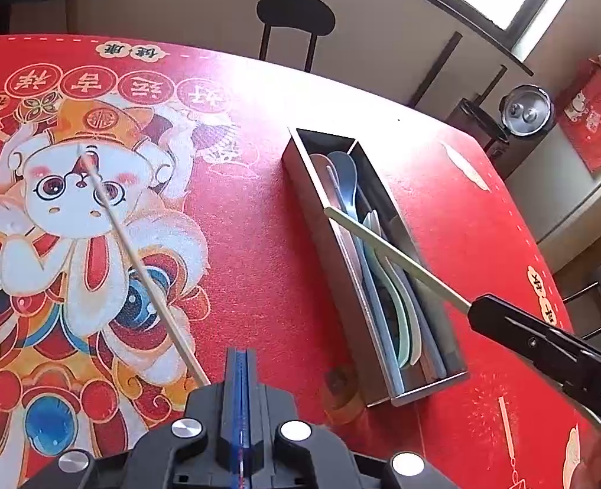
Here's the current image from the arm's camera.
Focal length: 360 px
### how much behind the bench at (507, 201) is point (481, 123)
I need it in inches.
~23.7 inches

### what is distance of point (207, 240) to the camera
I need it in inches.
~11.5 inches

### Measured from the camera, is point (207, 481) farther than point (351, 320)? Answer yes or no.
No

### Point (270, 431) and point (541, 142): which one is nearer to the camera?
Point (270, 431)

